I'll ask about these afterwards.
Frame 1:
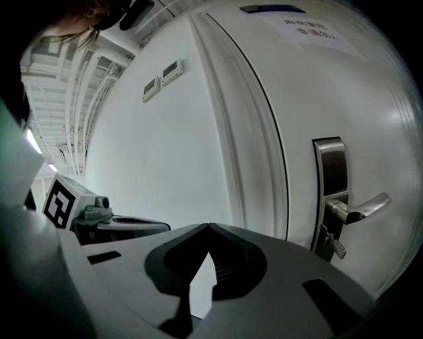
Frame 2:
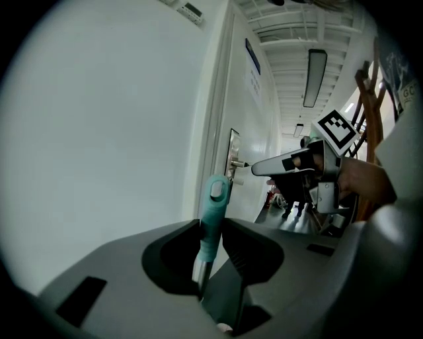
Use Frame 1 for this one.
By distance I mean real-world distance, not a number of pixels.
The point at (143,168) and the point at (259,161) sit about 355 mm from each other.
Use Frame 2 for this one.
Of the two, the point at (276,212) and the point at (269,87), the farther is the point at (276,212).
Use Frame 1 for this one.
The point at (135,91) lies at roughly 347 mm from the camera.
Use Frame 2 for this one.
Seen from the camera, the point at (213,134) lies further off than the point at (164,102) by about 105 mm.
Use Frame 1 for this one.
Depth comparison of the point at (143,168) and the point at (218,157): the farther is the point at (143,168).
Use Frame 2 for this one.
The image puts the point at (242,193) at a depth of 608 mm.
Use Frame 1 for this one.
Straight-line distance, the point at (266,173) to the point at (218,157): 95 mm.
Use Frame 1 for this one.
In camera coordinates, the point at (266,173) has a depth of 161 mm.
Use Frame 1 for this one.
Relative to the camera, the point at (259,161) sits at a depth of 162 mm.
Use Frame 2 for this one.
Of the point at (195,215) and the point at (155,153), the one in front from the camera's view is the point at (155,153).
